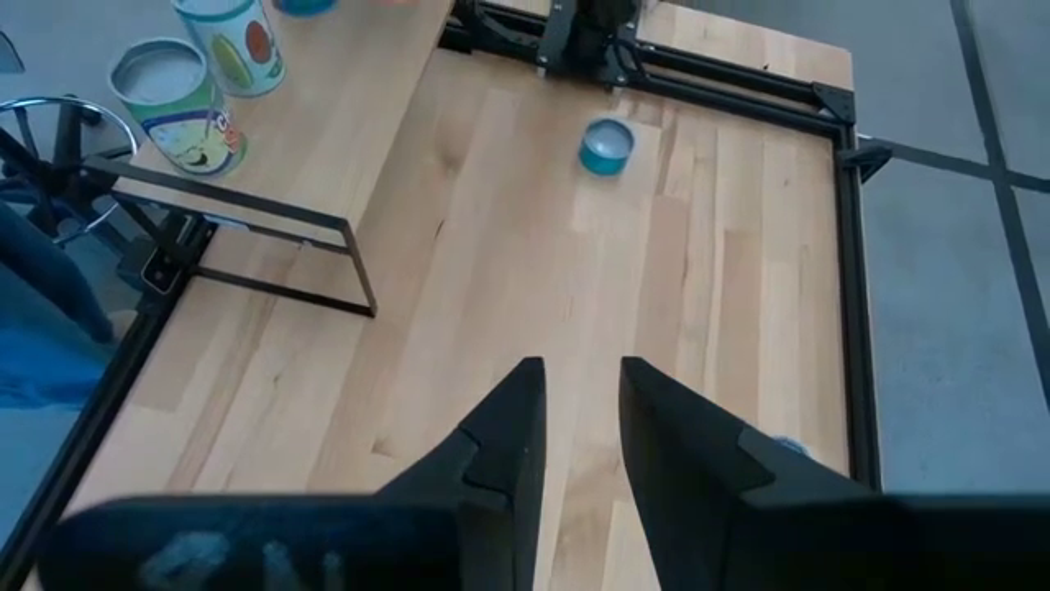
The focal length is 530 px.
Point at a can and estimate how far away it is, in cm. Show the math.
Pixel: (161, 82)
Edge pixels: (147, 133), (214, 82)
Span in the image = sqrt((214 - 147)**2 + (133 - 82)**2) = 84 px
True span ~ 6.0 cm
Distance from the camera = focal length * true span / span in the image = 530 * 6.0 / 84 = 37.9 cm
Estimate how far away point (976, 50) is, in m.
2.270
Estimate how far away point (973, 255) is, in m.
1.792
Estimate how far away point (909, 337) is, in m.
1.619
